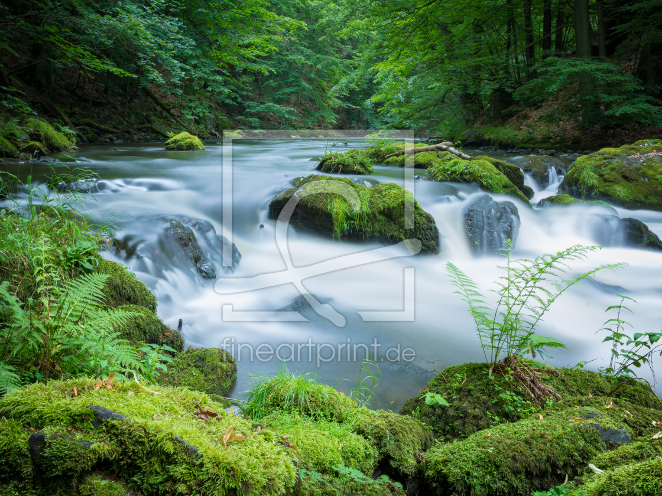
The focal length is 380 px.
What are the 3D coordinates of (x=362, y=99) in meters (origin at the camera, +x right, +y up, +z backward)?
(2.48, 11.87, -30.65)

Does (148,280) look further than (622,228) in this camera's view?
No

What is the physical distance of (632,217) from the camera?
8411 mm

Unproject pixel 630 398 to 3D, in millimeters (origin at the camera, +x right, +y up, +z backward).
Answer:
(1981, -997, -2613)

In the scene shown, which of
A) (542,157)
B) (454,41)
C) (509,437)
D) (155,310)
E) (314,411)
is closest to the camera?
(509,437)

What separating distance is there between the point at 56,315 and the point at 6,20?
31.0ft

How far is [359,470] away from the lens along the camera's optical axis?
1.87 meters

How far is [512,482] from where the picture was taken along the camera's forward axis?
1.82 m

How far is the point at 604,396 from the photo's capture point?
2617mm

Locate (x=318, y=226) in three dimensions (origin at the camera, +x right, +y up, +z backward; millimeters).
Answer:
(-222, 383, -6750)

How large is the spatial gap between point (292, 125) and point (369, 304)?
69.5 feet

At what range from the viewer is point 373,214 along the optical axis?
6690 mm

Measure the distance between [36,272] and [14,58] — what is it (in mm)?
15730

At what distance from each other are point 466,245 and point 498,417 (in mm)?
4983

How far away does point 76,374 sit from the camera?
6.74ft

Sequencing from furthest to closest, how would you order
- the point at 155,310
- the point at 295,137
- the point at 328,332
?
the point at 295,137
the point at 328,332
the point at 155,310

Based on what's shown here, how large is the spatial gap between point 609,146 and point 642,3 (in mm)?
4155

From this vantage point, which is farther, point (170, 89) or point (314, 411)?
point (170, 89)

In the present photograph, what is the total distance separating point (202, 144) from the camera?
13.2m

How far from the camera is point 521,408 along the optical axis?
251cm

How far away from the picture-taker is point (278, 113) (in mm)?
22431

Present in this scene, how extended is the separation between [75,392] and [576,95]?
15.9m

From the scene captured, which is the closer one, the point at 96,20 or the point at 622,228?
the point at 622,228
